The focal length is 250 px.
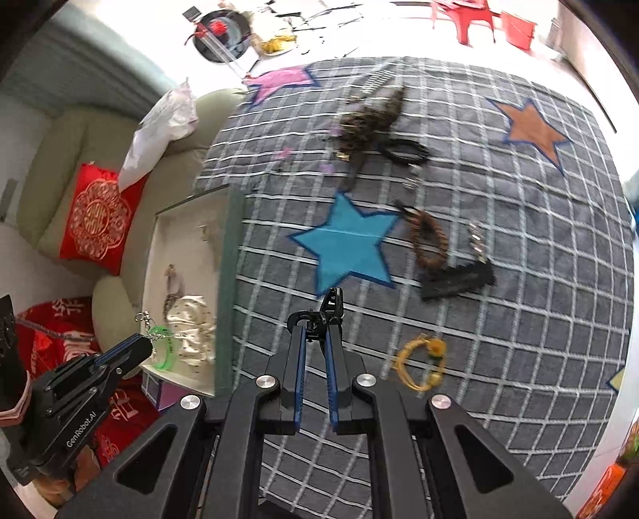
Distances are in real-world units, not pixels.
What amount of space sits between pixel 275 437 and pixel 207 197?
354mm

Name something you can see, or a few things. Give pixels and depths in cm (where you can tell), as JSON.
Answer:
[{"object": "small black hair clip", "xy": [332, 306], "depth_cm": 14.5}, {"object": "black comb clip", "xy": [459, 280], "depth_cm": 20.9}, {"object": "brown bead bracelet", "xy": [429, 240]}, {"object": "yellow hair tie", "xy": [419, 361]}, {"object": "leopard scrunchie", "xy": [372, 116], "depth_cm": 23.9}]

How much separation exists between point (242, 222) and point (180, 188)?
389mm

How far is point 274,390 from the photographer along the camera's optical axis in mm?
72

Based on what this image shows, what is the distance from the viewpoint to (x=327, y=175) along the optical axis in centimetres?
29.7

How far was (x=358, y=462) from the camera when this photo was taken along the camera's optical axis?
8.18 inches

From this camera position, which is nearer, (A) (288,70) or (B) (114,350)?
(B) (114,350)

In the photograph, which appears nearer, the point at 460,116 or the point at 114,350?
the point at 114,350

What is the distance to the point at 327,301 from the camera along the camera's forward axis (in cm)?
14.3

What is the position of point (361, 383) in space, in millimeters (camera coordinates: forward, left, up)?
(73, -16, -36)

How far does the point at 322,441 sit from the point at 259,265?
227 millimetres

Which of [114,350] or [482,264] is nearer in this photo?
[114,350]

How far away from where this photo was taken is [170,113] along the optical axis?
0.558 meters

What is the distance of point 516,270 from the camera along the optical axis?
18.9 centimetres

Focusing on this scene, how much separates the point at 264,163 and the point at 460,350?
35.7 cm

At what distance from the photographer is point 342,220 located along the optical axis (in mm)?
276

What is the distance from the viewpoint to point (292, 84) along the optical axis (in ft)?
1.251

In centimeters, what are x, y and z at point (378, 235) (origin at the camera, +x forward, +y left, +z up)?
(25.5, -7.0, 4.0)
